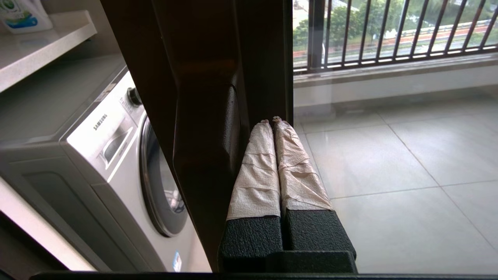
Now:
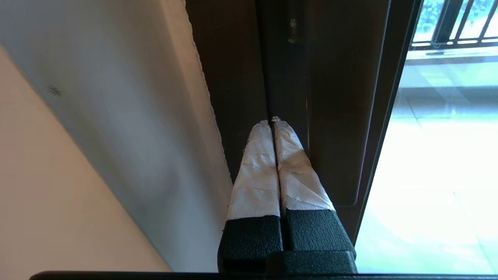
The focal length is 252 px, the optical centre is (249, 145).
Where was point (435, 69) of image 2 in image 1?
[313, 90]
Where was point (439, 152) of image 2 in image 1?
[316, 164]
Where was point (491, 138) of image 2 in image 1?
[355, 147]
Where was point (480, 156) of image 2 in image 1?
[347, 164]
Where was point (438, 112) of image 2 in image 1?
[318, 127]
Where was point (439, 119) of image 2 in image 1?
[319, 133]
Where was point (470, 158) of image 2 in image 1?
[339, 166]
